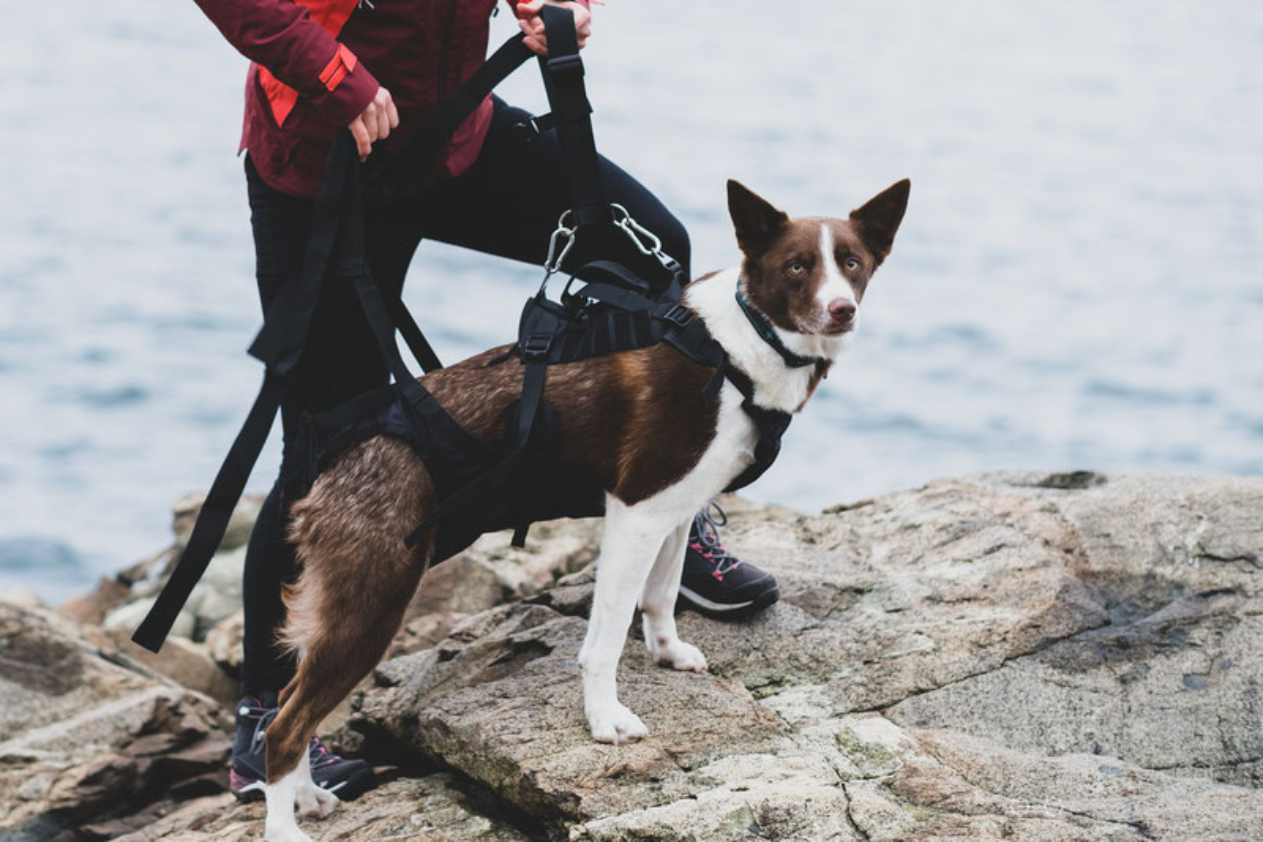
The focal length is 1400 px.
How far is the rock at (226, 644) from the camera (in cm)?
633.2
